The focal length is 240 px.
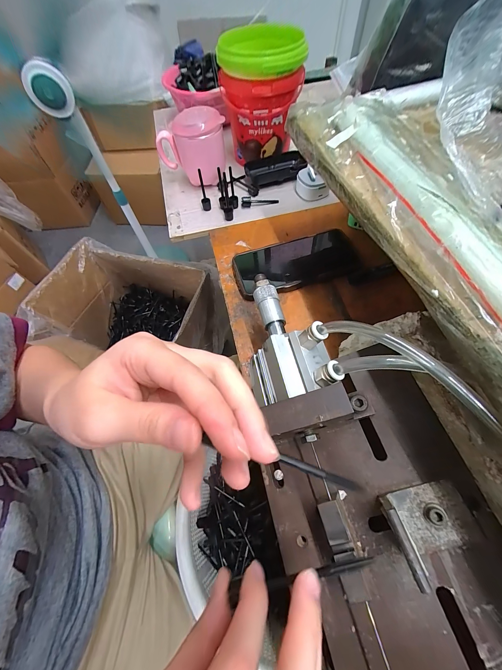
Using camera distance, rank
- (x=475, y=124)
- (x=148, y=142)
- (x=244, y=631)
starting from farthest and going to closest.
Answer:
(x=148, y=142)
(x=475, y=124)
(x=244, y=631)

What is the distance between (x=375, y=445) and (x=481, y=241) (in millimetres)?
153

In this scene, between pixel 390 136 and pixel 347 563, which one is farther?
pixel 390 136

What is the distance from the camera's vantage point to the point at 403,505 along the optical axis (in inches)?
6.68

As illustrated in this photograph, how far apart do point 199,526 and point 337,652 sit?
0.284 m

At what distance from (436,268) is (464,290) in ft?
0.068

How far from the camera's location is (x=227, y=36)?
0.375 metres

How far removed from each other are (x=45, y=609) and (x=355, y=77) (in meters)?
0.710

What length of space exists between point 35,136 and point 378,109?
1690 millimetres

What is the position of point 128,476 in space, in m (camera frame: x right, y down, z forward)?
(-0.174, 0.202, 0.348)

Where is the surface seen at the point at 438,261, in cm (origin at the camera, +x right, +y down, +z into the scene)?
(11.1, -4.4, 14.6)

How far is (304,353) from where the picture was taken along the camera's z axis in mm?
184

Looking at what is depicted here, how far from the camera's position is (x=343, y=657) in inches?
6.15

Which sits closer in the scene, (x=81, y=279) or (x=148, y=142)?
(x=81, y=279)

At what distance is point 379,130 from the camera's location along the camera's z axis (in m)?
0.204

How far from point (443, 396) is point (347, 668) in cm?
19.3

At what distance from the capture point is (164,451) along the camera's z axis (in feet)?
1.283

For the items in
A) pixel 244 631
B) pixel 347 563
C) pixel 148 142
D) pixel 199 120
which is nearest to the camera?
pixel 244 631

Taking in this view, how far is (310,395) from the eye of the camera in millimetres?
158

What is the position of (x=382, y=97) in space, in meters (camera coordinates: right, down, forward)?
(0.124, -0.224, 0.230)

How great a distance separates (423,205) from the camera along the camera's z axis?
0.159 meters

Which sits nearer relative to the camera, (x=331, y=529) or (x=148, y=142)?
(x=331, y=529)

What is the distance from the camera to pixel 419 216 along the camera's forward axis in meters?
0.158
